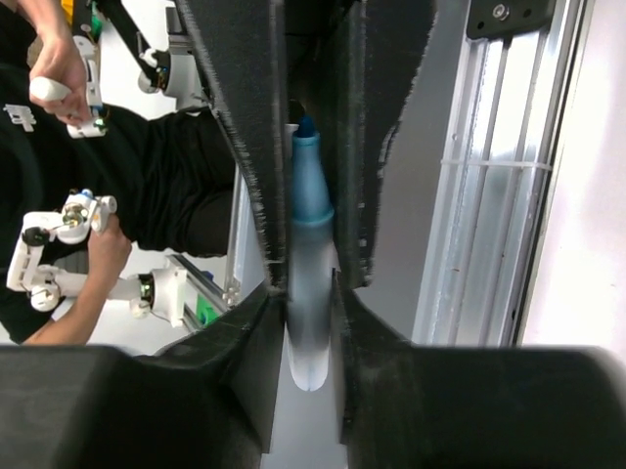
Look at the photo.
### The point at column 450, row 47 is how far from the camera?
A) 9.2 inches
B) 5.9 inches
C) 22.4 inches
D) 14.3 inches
D) 14.3 inches

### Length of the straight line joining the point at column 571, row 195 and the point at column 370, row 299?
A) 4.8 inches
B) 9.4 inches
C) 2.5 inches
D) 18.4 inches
B) 9.4 inches

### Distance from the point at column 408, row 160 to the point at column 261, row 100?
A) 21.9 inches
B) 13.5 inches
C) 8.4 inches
B) 13.5 inches

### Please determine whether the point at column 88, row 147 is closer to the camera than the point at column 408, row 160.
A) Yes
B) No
B) No

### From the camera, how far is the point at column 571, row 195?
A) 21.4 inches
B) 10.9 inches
B) 10.9 inches

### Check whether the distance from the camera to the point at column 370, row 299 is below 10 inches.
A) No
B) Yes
A) No

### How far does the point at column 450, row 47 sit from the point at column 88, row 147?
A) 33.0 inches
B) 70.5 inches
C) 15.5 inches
A) 33.0 inches

